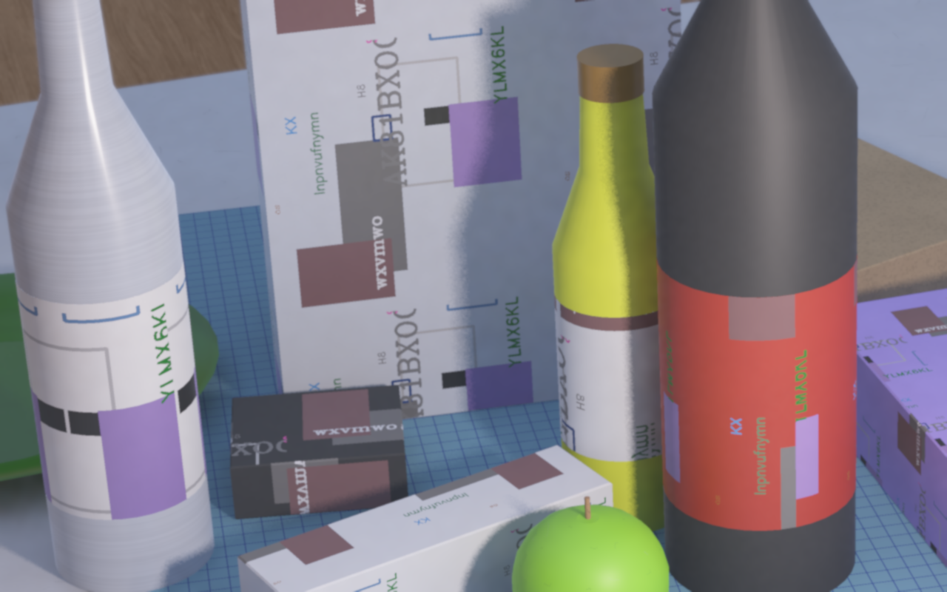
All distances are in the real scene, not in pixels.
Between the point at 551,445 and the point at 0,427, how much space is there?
0.947 feet

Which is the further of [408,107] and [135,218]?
[408,107]

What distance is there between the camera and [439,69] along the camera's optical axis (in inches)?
52.88

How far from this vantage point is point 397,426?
1.353 meters

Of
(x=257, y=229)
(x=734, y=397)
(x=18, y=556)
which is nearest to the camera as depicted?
(x=734, y=397)

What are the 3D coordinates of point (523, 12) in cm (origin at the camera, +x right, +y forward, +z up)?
(2.4, 133.8, 13.8)

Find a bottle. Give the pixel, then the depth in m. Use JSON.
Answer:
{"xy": [611, 289], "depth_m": 1.249}

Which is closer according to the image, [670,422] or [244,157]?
[670,422]

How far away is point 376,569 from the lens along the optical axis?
3.982 ft

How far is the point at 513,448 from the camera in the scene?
138.7 cm

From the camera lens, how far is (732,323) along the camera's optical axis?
118.1 centimetres

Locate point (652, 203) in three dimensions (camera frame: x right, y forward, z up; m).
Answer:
(0.081, 1.249, 0.042)

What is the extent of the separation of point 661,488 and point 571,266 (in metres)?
0.122

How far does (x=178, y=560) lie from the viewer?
1.284 metres

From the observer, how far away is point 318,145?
134.9 cm

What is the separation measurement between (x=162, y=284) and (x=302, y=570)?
0.143m

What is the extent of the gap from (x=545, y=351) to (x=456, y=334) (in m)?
0.049

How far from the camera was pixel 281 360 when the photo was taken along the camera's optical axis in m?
1.395
